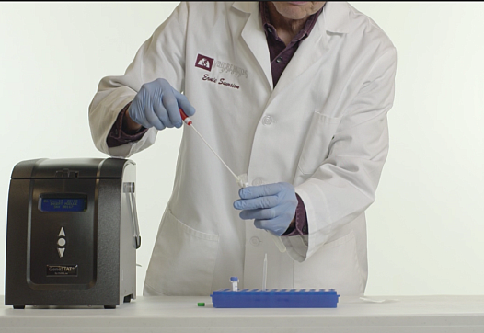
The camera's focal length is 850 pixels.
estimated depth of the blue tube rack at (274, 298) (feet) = 4
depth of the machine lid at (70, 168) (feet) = 5
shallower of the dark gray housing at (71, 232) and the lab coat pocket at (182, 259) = dark gray housing
